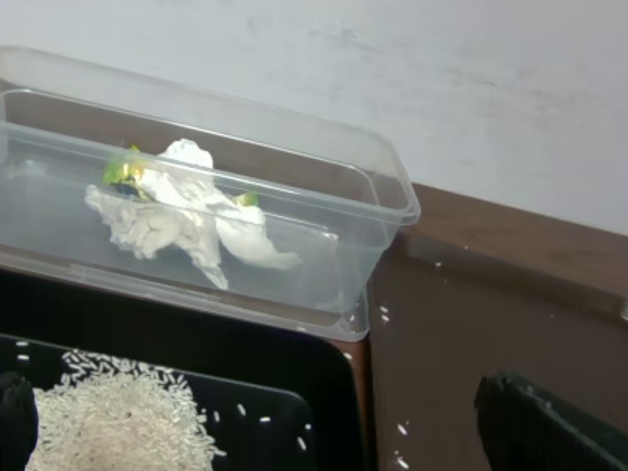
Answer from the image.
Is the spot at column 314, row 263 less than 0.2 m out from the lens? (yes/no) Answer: no
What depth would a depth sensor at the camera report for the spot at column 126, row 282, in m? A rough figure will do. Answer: 0.33 m
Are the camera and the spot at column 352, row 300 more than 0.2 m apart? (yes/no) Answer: yes
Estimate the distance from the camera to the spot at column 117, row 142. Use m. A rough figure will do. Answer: 0.41 m
